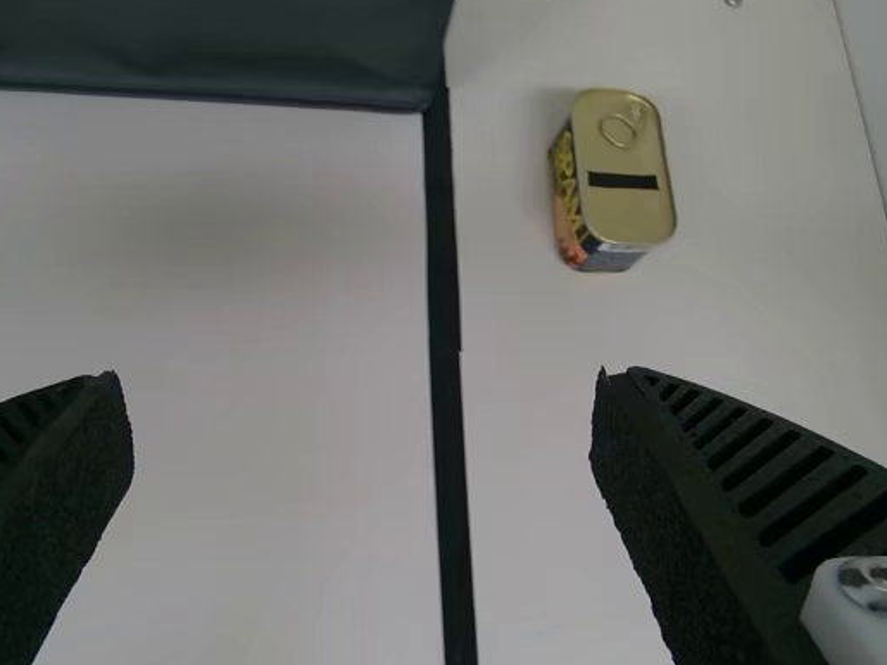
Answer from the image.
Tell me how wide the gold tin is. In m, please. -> 0.065 m
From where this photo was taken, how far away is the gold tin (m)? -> 0.387 m
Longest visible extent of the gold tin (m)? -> 0.107 m
